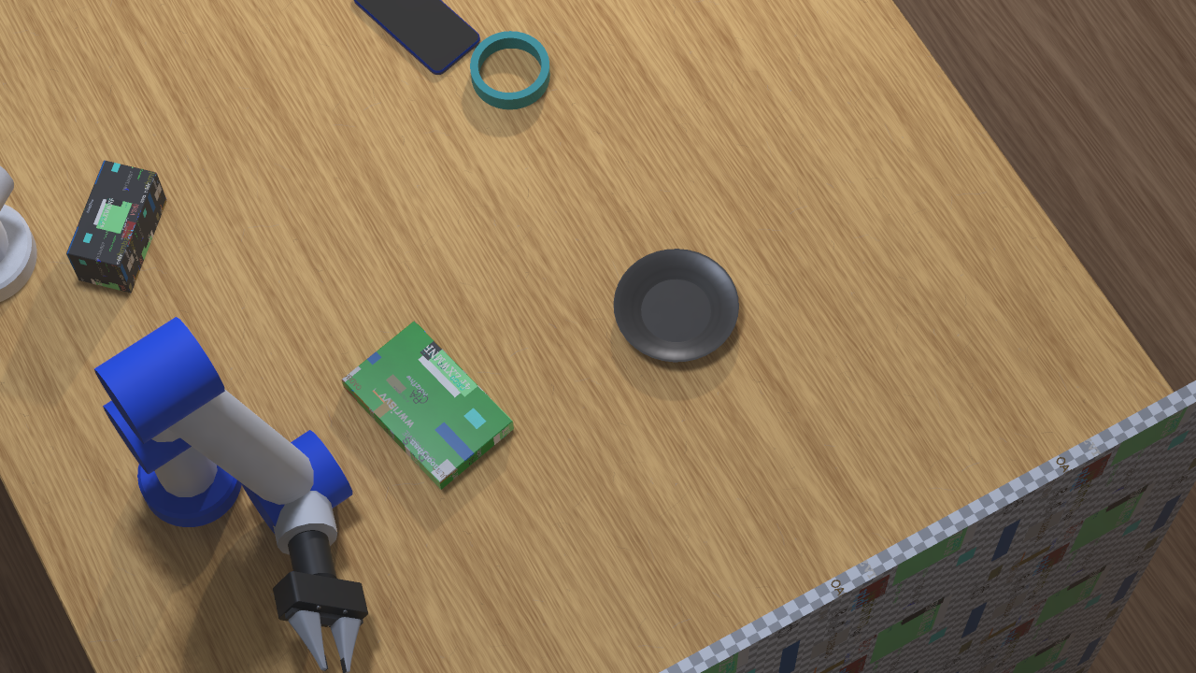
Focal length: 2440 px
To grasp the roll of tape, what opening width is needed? I'd put it at 0.09 m.
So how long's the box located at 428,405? Probably 0.17 m.
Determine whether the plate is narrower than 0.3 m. yes
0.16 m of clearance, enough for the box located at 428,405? yes
